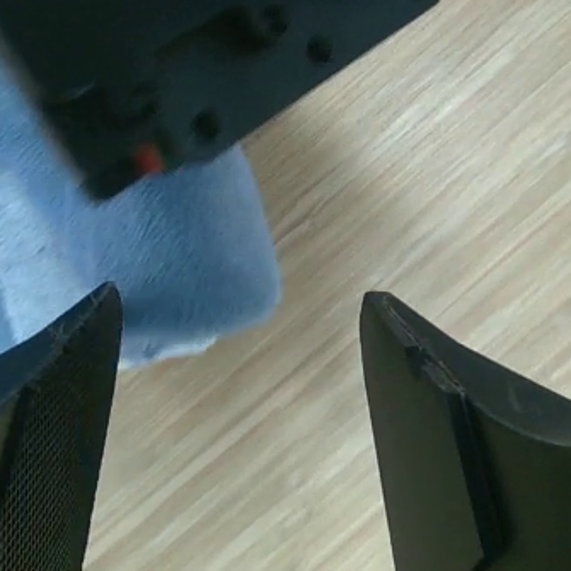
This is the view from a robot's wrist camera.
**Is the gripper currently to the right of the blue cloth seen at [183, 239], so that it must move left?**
yes

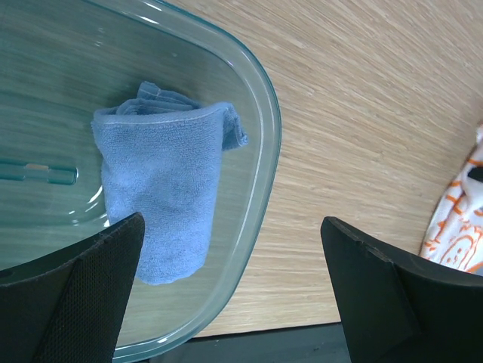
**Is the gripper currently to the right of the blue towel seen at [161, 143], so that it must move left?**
yes

